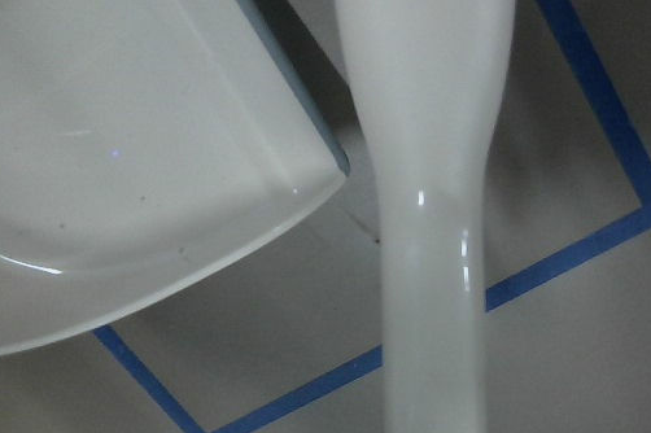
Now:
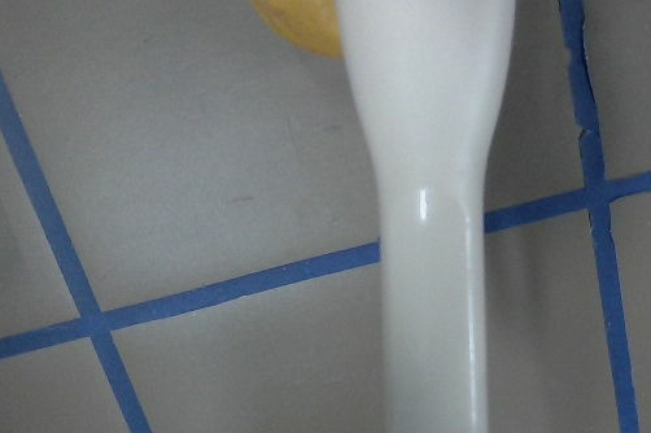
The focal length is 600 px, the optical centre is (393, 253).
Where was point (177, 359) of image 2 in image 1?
out of view
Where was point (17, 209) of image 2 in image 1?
[565, 93]
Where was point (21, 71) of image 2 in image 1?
out of view
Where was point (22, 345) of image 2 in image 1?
[579, 256]
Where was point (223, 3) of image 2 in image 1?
out of view
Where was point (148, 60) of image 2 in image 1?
out of view
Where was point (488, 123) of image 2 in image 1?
moved
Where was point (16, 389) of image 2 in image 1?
[574, 308]
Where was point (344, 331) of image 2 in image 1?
out of view
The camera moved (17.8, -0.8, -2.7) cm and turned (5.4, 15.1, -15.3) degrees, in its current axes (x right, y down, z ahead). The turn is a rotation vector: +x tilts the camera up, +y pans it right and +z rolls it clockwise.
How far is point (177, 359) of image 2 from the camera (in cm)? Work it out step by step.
Same point in image 1: out of view, so can't triangulate
Depth by eye ≈ 28.6 cm
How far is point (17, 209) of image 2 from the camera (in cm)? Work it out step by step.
Same point in image 1: (565, 93)
Lens distortion: small
Corrected for the turn = (565, 93) rotated by (-5.4, -15.1, 15.3) degrees = (429, 185)
Parallax in x = 429 − 17 = 412 px
Pixels from centre = 429 − 393 = 36 px
Depth = (focal length × move right − pixels from centre × move ahead) / parallax = (600 × 17.8 − 36 × (-2.7)) / 412 = (10680 − (-97.2)) / 412 = 10777.2 / 412 = 26.2 cm
